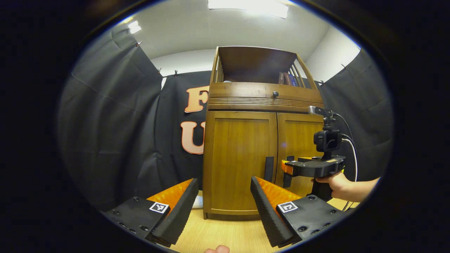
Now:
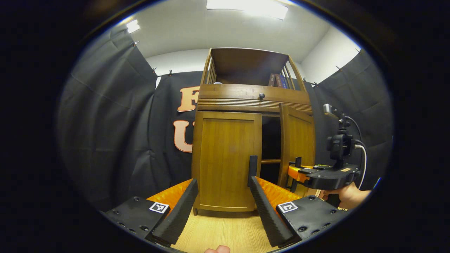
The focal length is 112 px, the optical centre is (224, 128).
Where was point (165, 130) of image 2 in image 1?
[172, 132]
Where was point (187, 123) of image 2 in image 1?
[194, 124]
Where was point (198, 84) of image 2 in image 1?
[206, 84]
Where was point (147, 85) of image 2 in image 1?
[152, 85]
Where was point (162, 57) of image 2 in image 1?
[166, 58]
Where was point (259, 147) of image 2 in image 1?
[274, 148]
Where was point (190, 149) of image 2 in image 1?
[199, 151]
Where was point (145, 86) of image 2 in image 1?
[150, 87]
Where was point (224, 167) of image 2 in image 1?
[238, 170]
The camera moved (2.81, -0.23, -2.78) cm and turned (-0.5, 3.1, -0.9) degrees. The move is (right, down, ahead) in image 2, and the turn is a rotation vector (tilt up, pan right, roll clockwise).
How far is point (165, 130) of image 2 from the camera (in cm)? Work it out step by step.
Same point in image 1: (172, 132)
Lens distortion: too large to triangulate
Estimated depth ~ 103.7 cm
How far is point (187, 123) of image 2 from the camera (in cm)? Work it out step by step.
Same point in image 1: (194, 124)
Lens distortion: small
Corrected for the turn = (194, 124) rotated by (0.5, -3.1, 0.9) degrees = (187, 122)
Disparity in y = 122 - 123 = -1 px, too small to triangulate
Estimated depth ~ 99.7 cm
